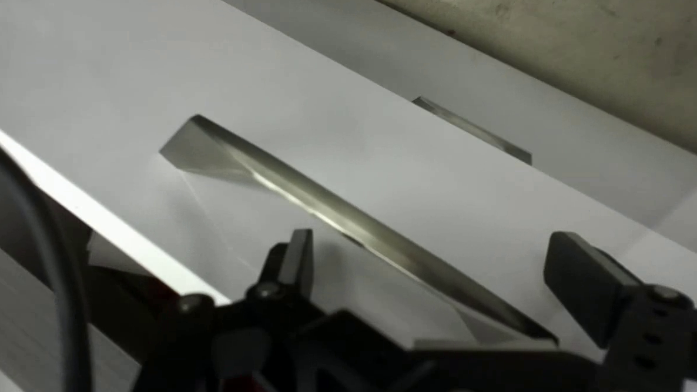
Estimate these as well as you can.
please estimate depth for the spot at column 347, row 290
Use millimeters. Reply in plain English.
About 166 millimetres from the camera.
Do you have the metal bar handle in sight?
yes
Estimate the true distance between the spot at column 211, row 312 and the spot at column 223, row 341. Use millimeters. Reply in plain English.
Best guess: 8 millimetres.
